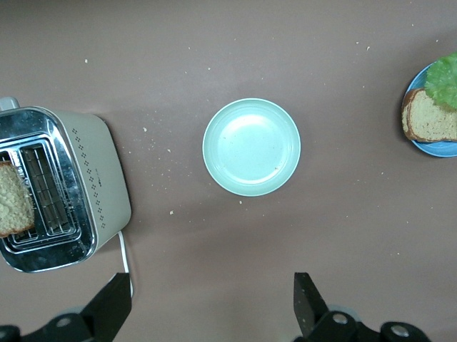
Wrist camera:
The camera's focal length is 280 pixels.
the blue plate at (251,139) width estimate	197 millimetres
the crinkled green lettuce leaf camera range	532 millimetres
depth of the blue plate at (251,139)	573 millimetres
